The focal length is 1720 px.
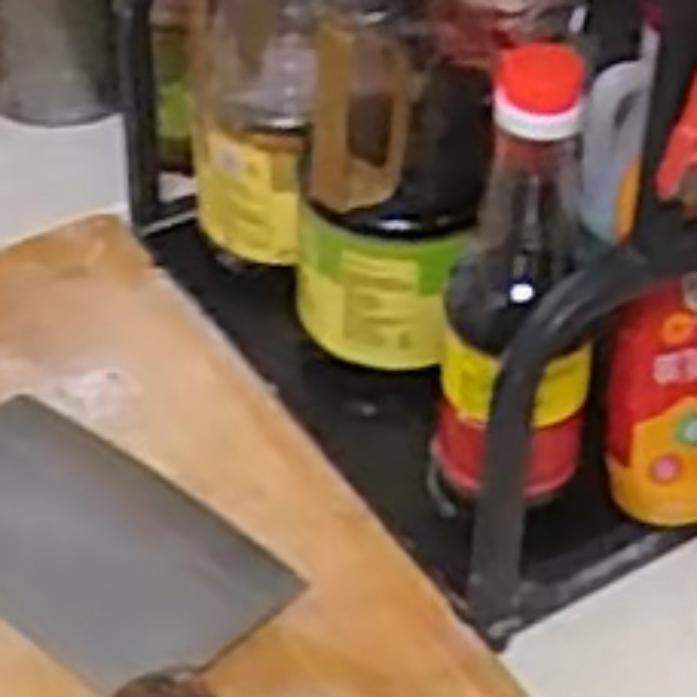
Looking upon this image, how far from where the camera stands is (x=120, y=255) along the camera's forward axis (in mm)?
959

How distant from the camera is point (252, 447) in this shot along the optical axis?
0.852 m

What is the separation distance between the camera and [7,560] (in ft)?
2.624

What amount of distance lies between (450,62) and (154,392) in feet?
0.746

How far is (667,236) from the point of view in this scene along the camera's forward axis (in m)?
0.676

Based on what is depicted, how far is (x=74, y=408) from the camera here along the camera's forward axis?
878 millimetres

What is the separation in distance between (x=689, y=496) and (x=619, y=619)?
0.067 m

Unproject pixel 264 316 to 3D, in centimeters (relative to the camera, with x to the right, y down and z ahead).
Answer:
(-4.6, -1.8, 94.6)

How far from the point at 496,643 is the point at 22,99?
0.508 metres

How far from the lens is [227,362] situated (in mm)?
904

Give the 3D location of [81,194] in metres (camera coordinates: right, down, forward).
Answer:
(-0.164, -0.096, 1.070)

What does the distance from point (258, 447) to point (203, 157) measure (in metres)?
0.159

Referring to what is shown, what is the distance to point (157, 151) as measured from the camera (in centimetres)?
104.8

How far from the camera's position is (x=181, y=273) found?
975 mm

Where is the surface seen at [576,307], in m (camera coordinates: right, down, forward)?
(0.090, -0.016, 0.671)

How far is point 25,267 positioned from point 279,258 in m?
0.146

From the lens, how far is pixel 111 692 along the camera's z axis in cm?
72.9
